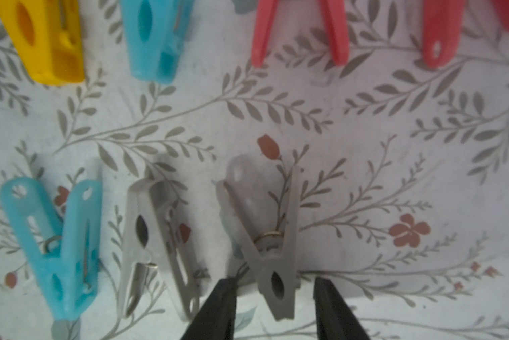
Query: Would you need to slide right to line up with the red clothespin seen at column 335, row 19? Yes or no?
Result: yes
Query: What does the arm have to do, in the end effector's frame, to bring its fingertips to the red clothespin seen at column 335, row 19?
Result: right by 1.7 cm / up by 9.4 cm / forward by 1.3 cm
